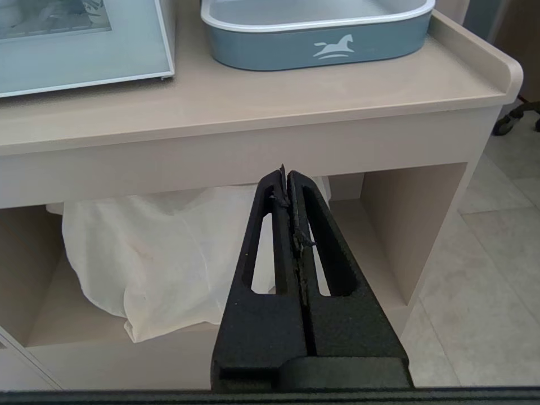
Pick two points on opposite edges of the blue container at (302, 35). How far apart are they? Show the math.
True size ≈ 30.6 cm
Edge pixels: (208, 35), (426, 35)
Size in the image = 426 - 208 = 218 px
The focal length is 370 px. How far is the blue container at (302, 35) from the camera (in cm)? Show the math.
Distance = focal length * true size / size in the image = 370 * 30.6 / 218 = 51.9 cm
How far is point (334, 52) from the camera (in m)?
0.496
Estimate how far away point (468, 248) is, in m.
1.327
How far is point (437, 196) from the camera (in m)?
0.597
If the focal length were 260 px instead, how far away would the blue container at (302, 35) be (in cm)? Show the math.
Distance = focal length * true size / size in the image = 260 * 30.6 / 218 = 36.5 cm
